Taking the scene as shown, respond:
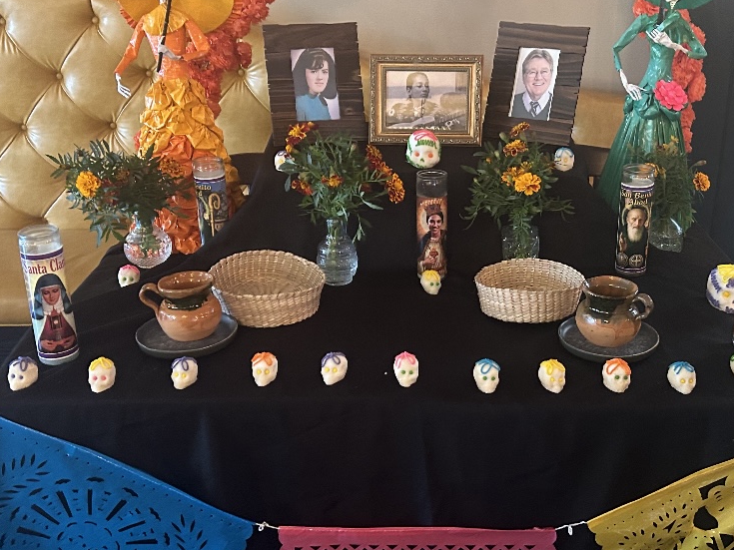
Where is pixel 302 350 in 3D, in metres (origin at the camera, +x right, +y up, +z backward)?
(-0.10, -0.12, -1.36)

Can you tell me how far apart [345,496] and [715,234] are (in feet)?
4.77

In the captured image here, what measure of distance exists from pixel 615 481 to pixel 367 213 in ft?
2.25

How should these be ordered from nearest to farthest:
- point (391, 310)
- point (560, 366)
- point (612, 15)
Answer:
point (560, 366)
point (391, 310)
point (612, 15)

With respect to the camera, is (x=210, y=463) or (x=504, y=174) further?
(x=504, y=174)

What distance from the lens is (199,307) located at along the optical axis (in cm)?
133

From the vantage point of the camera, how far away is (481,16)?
2350 millimetres

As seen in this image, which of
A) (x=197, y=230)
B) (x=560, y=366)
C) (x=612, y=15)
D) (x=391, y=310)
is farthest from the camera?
(x=612, y=15)

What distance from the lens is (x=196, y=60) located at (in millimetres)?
1908

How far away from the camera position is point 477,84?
1.79 metres

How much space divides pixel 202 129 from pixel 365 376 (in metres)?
0.79

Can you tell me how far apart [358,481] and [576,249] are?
65cm

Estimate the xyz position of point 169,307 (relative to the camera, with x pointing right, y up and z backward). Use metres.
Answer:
(-0.30, -0.05, -1.33)

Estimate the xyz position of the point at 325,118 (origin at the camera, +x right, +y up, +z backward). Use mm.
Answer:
(-92, 350, -1907)

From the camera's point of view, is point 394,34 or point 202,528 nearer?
point 202,528

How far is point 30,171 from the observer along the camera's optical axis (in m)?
2.39

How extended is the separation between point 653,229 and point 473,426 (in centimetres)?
68

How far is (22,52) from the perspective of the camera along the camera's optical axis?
7.73 ft

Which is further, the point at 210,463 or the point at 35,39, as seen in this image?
the point at 35,39

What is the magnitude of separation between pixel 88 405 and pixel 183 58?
0.83 metres

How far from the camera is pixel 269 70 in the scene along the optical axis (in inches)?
73.9

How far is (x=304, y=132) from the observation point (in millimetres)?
1674

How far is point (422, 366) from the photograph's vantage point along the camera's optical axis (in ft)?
4.27
